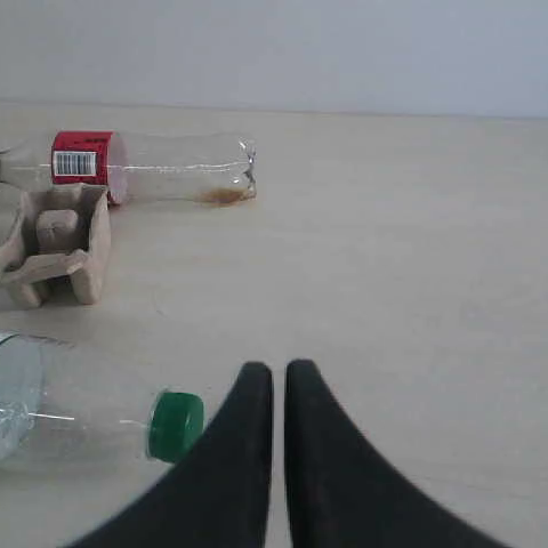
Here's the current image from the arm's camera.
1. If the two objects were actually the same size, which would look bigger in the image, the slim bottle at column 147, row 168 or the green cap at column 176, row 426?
the green cap
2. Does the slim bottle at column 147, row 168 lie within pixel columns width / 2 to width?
no
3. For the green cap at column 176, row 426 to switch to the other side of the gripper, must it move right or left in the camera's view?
right
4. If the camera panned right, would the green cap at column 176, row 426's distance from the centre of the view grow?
yes
